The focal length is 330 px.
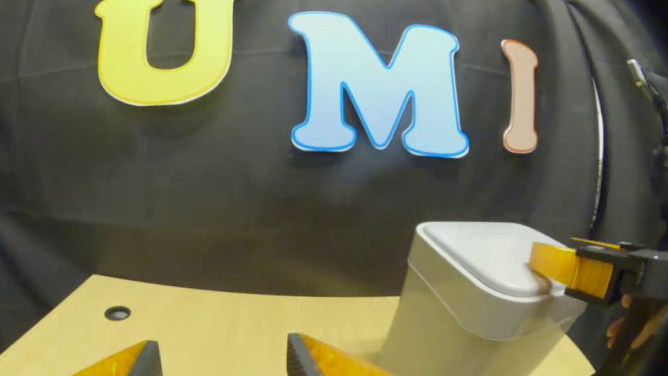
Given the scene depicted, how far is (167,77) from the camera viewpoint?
0.535m

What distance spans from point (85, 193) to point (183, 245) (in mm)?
263

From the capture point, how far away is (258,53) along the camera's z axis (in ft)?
1.876

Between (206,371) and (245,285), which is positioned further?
(245,285)

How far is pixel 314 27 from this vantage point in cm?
57.2

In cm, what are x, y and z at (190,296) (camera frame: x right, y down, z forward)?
(-30.4, 27.9, 62.0)

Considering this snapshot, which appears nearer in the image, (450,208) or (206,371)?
(206,371)

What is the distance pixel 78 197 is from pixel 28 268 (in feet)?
1.016

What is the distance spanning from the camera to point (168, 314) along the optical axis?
1.766 feet

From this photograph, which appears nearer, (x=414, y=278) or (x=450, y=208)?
(x=414, y=278)

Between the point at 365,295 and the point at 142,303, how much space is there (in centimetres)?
51.3

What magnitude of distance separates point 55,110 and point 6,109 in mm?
169

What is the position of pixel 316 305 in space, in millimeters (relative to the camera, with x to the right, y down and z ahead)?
(-25, 295, 679)

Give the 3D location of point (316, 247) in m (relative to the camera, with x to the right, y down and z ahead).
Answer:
(-0.034, 0.142, 0.671)

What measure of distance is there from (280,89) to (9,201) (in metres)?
0.730

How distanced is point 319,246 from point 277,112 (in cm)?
32.3

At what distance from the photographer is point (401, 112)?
0.625 meters

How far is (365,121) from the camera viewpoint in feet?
2.010

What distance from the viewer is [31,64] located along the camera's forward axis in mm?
445

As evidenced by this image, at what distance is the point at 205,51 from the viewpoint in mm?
547

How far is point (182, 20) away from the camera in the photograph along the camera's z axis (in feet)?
1.770
